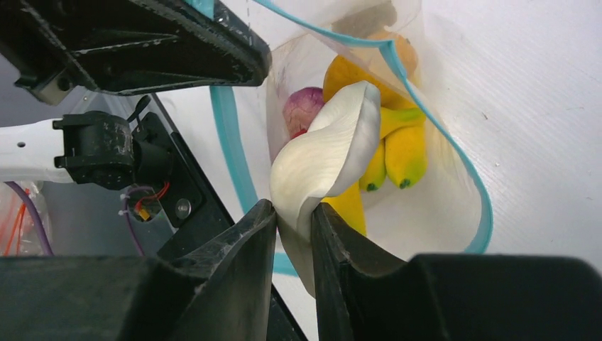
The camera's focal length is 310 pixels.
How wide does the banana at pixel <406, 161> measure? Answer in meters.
Probably around 0.037 m.
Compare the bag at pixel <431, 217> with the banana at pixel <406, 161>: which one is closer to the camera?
The banana is closest.
